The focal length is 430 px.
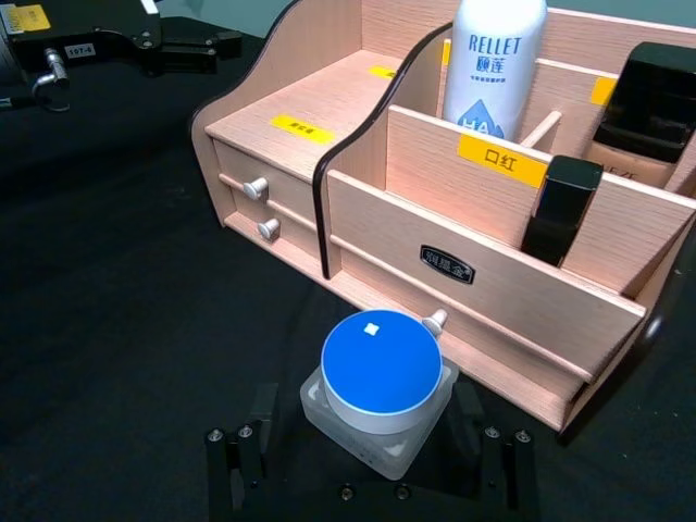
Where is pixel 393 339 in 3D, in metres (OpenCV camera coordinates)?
(0.022, 0.036, 0.197)

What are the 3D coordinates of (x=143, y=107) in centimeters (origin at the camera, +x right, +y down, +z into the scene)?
(-23.7, -18.1, 49.8)

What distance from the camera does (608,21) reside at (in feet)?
0.819

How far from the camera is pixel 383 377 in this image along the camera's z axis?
0.184 metres

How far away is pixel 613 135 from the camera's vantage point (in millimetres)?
203

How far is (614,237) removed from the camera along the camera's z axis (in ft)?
0.674

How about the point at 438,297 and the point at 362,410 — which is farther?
the point at 438,297

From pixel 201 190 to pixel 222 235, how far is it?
67 millimetres

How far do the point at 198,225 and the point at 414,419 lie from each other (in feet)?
0.787

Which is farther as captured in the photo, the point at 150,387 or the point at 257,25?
the point at 257,25

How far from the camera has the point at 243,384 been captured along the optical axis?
0.244 m

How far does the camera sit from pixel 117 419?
0.763 ft

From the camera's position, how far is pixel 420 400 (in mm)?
176

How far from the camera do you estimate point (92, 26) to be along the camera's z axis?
0.951ft

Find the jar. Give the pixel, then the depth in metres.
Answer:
(381,369), 0.187 metres

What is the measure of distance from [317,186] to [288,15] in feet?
0.489

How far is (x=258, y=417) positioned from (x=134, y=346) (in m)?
0.159

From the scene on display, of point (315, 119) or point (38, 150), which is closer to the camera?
point (315, 119)
